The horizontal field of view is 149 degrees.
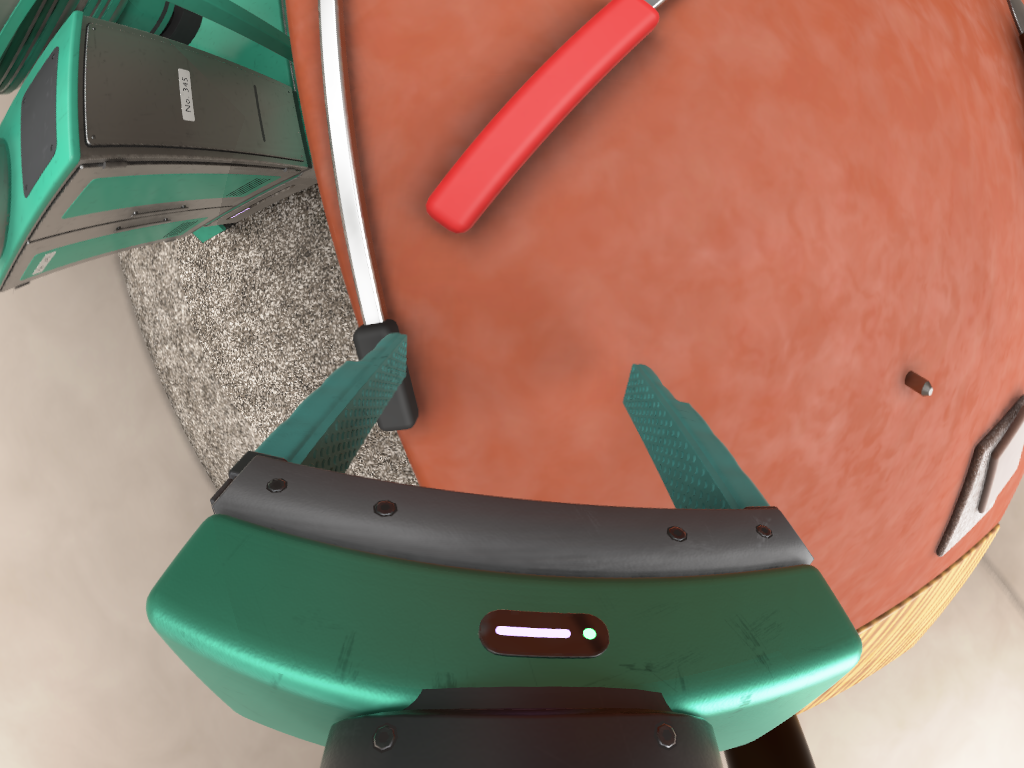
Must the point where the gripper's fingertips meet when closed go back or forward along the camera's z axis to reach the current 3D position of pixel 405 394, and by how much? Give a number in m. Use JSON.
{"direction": "forward", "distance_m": 0.025}

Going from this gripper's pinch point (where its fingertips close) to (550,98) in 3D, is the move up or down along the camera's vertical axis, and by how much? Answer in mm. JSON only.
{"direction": "up", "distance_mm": 135}

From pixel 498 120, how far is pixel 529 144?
0.067ft

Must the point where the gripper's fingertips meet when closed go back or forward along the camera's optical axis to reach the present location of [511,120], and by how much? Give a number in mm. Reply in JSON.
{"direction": "back", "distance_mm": 42}

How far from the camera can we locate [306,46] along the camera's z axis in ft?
0.520

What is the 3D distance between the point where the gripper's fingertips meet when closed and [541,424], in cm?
6.7

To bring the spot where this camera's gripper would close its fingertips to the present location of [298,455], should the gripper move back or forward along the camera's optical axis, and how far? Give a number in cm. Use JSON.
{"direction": "back", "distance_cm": 11.2}

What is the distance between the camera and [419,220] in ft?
0.688

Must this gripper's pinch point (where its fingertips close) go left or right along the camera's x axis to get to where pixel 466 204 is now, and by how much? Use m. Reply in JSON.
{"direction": "left", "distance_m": 0.026}

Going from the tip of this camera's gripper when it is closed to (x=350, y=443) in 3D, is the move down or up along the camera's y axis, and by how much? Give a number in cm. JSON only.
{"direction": "down", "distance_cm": 2.9}

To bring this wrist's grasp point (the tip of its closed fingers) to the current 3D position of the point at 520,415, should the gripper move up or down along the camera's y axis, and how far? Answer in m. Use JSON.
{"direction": "down", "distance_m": 0.029}

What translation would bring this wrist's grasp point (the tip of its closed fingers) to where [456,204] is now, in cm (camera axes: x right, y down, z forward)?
(-3.2, -8.3, -2.3)

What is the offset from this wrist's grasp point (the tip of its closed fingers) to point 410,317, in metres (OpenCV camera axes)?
(-0.065, -0.033, 0.025)

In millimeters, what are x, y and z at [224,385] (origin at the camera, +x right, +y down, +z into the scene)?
(-975, 5, 1094)

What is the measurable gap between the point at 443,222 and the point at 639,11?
6.47 inches

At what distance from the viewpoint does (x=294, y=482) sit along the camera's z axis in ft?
0.233

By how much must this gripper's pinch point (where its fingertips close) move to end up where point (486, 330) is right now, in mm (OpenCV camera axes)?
(-19, -24, 29)

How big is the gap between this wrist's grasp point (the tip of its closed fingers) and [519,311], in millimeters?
42

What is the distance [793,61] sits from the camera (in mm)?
153
